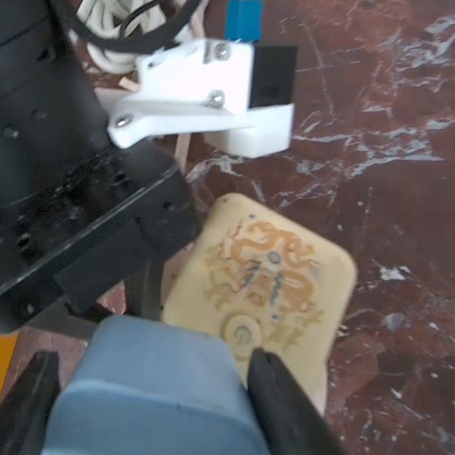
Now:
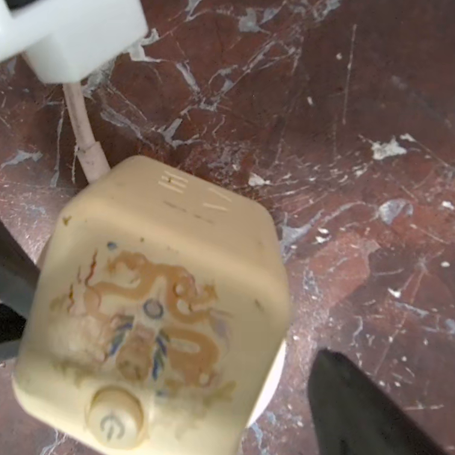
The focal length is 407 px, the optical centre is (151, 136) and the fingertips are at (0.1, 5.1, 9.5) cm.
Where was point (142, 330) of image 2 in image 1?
[266, 271]
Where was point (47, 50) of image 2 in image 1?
[242, 135]
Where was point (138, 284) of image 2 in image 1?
[266, 241]
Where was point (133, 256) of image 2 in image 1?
[265, 224]
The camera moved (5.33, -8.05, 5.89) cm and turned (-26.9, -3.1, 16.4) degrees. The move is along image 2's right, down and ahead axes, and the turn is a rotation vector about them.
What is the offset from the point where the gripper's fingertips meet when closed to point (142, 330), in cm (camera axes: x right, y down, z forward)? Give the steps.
Match in image 1: (266, 271)
Lens distortion: small
Corrected for the turn = (266, 271) rotated by (26.9, 3.1, -16.4) degrees = (293, 37)
Shift in y = 37 - 330 = -293 px
Pixels from centre = 37 - 136 = -99 px
Depth = (focal length × move down - pixels from centre × move ahead) / shift = (407 × (-8.05) - (-99) × 5.89) / (-293) = (-3276.35 - (-583.11)) / (-293) = -2693.24 / (-293) = 9.2 cm
Right of the camera ≈ -0.2 cm
Down from the camera ≈ 4.1 cm
Offset = (right, down, depth) - fingertips = (-0.2, 4.1, 9.2) - (0.1, 5.1, 9.5) = (-0.3, -1.0, -0.3) cm
Between the fingers? maybe
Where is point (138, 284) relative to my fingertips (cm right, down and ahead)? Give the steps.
Match in image 1: (266, 241)
Lens distortion: small
Corrected for the turn = (266, 241) rotated by (26.9, 3.1, -16.4) degrees = (289, 7)
Shift in y = 7 - 284 = -277 px
Pixels from centre = 7 - 136 = -129 px
Depth = (focal length × move down - pixels from centre × move ahead) / shift = (407 × (-8.05) - (-129) × 5.89) / (-277) = (-3276.35 - (-759.81)) / (-277) = -2516.54 / (-277) = 9.1 cm
Right of the camera ≈ -0.3 cm
Down from the camera ≈ 3.1 cm
Offset = (right, down, depth) - fingertips = (-0.3, 3.1, 9.1) - (0.1, 5.1, 9.5) = (-0.4, -2.0, -0.4) cm
Between the fingers? no
